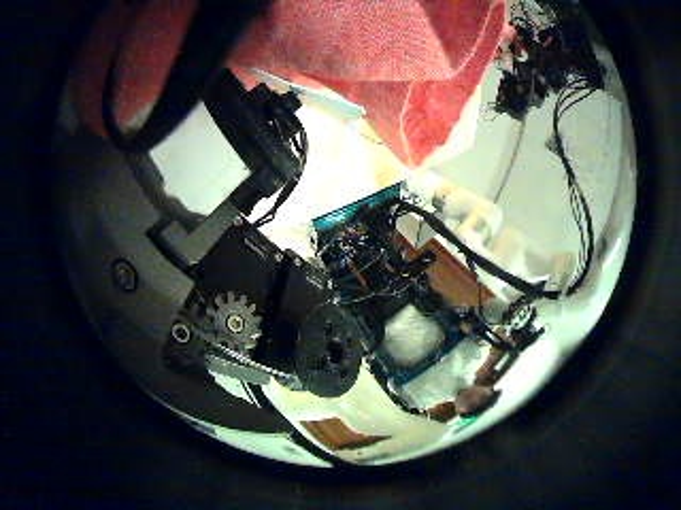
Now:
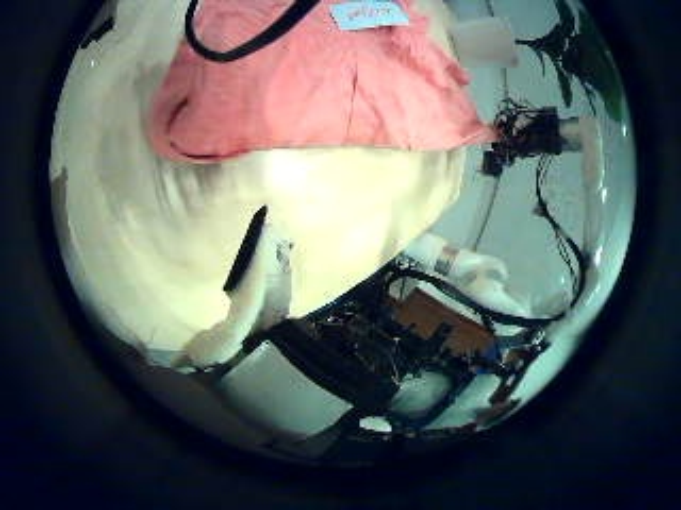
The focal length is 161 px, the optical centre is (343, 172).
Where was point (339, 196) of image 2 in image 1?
[334, 121]
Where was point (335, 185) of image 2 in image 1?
[330, 113]
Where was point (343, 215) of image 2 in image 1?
[339, 136]
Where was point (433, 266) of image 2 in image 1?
[431, 203]
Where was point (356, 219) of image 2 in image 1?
[350, 141]
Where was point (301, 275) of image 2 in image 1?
[309, 178]
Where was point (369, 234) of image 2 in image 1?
[363, 156]
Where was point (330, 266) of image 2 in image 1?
[332, 176]
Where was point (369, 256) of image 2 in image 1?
[365, 175]
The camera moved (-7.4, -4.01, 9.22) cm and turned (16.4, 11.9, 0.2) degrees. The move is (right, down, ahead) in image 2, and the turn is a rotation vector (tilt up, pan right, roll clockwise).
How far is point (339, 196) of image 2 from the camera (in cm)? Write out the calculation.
Same point in image 1: (334, 121)
Lens distortion: small
Without the rotation = (334, 121) rotated by (-16.4, -11.9, -0.2) degrees = (301, 168)
Shift in x = 301 - 339 = -38 px
Pixels from centre = 301 - 343 = -42 px
Depth = (focal length · move right - pixels from centre · move ahead) / shift = (161 · (-7.4) - (-42) · 9.22) / (-38) = (-1191.4 - (-387.24)) / (-38) = -804.16 / (-38) = 21.2 cm
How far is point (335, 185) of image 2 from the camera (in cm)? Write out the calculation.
Same point in image 1: (330, 113)
Lens distortion: small
Without the rotation = (330, 113) rotated by (-16.4, -11.9, -0.2) degrees = (297, 161)
Shift in x = 297 - 335 = -38 px
Pixels from centre = 297 - 343 = -46 px
Depth = (focal length · move right - pixels from centre · move ahead) / shift = (161 · (-7.4) - (-46) · 9.22) / (-38) = (-1191.4 - (-424.12)) / (-38) = -767.28 / (-38) = 20.2 cm
